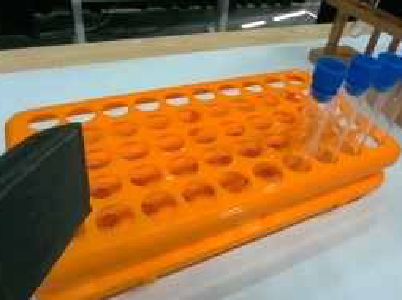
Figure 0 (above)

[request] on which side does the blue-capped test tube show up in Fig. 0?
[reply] right
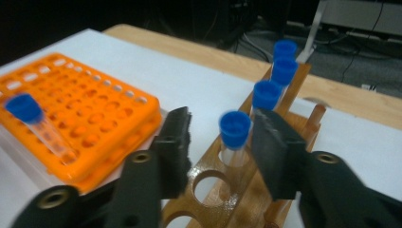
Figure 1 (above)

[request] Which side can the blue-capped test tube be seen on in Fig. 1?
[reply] left
